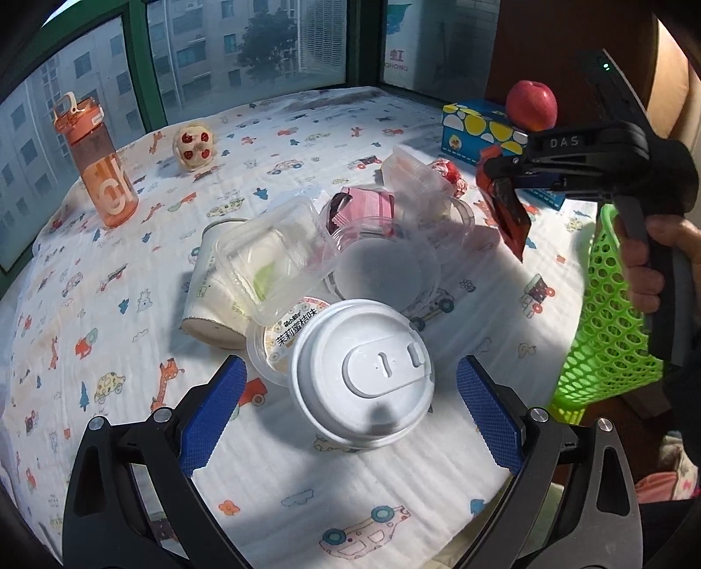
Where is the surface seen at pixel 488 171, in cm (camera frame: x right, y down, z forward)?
(11.2, -9.2, 18.8)

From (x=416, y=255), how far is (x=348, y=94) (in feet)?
1.965

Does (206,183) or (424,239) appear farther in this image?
(206,183)

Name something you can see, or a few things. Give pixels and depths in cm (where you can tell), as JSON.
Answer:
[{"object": "clear plastic box", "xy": [272, 258]}, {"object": "green mesh basket", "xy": [613, 315]}, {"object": "white-lidded paper cup", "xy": [363, 377], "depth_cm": 13.9}, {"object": "printed lid", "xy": [285, 333], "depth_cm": 16.9}, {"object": "pink wrapper", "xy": [373, 205], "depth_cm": 26.8}, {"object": "small plush toy", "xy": [195, 144], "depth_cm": 33.5}]

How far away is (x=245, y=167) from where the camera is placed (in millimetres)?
367

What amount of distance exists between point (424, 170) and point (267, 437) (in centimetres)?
27.2

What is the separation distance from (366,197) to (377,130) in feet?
0.882

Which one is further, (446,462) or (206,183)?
(206,183)

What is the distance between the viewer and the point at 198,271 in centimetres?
16.9

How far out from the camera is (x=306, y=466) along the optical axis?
138 mm

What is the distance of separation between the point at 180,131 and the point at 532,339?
0.537 m

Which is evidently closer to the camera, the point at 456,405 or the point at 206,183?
the point at 456,405

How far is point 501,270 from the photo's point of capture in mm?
234

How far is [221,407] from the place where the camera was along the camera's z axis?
0.084 metres

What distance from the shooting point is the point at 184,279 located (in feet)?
0.762

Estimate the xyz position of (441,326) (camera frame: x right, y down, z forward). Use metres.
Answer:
(0.069, 0.034, 0.201)

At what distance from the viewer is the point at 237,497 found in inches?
4.75

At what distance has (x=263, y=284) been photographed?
180 mm
